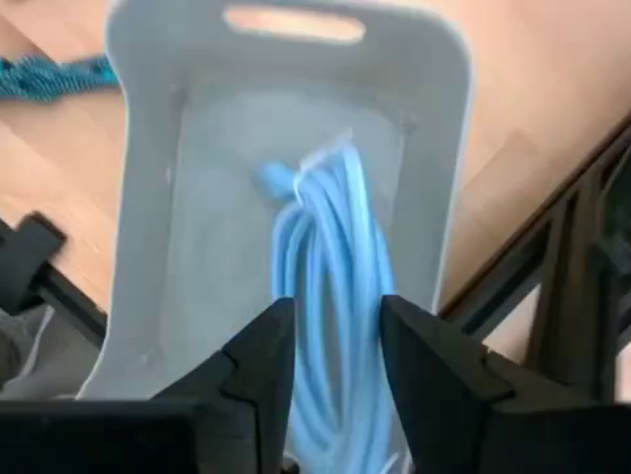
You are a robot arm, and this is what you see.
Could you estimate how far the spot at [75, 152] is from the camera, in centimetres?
23.7 cm, roughly.

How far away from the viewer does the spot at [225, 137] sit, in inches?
It's 9.3 in away.

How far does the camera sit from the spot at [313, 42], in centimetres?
The depth is 21.1 cm.

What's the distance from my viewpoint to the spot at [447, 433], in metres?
The spot at [447, 433] sits about 0.070 m away.

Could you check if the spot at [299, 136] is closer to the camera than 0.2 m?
Nope.

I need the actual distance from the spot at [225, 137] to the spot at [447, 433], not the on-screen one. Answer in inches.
7.9 in

